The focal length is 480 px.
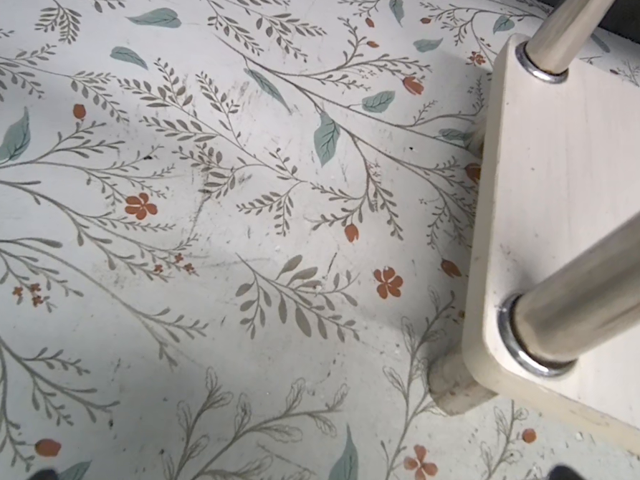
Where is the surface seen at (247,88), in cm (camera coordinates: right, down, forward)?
(-4.5, -8.6, 28.9)

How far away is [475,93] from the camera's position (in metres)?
0.349

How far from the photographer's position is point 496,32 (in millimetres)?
398

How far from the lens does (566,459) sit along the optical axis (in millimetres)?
230

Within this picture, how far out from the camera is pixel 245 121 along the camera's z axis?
27.5 cm

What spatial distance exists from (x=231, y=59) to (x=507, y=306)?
21.5 centimetres

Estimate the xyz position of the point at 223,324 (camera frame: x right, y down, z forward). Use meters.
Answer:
(-0.043, 0.035, 0.214)

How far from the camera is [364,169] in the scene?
283mm

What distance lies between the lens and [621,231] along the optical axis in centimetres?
13.5

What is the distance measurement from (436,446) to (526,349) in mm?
70

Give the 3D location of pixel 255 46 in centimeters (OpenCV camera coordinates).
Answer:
(-4.3, -11.9, 31.0)

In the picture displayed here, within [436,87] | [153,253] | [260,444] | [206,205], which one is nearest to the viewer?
[260,444]

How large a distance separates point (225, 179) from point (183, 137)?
33 mm

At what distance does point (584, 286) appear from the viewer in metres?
0.145

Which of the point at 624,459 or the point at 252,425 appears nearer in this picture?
the point at 252,425

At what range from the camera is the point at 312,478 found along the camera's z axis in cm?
19.5

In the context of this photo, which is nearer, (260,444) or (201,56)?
(260,444)

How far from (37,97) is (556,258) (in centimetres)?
25.8

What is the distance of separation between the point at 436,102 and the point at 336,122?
0.081 meters

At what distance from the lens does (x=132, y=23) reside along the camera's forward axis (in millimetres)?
289

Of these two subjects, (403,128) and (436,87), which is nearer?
(403,128)

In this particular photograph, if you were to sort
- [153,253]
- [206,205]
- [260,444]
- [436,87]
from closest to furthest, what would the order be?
[260,444]
[153,253]
[206,205]
[436,87]

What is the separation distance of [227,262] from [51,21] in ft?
0.579
